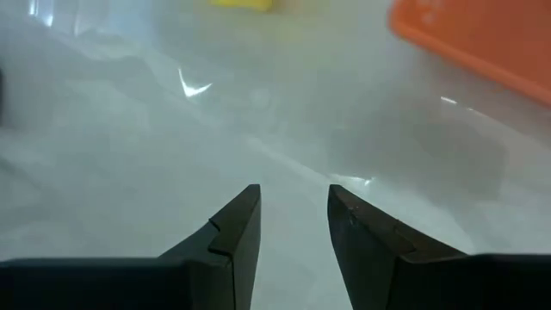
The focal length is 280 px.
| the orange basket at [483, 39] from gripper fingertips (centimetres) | 13 |
